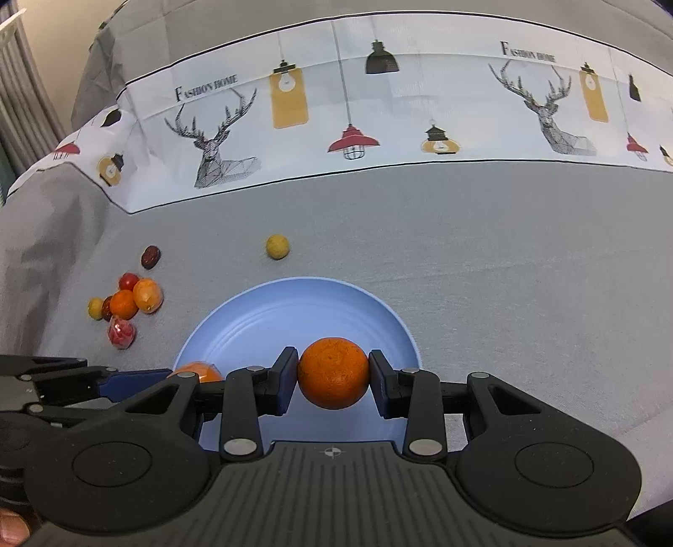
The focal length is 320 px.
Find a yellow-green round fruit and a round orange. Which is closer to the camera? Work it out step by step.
Yellow-green round fruit: at (276, 244), depth ≈ 34.1 cm
Round orange: at (148, 295), depth ≈ 30.9 cm
Depths: 30.9 < 34.1
Closer to the camera: round orange
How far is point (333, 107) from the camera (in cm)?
47.7
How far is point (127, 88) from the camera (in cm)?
45.6
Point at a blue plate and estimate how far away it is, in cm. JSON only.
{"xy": [248, 331], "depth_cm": 27.8}
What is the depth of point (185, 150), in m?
0.53
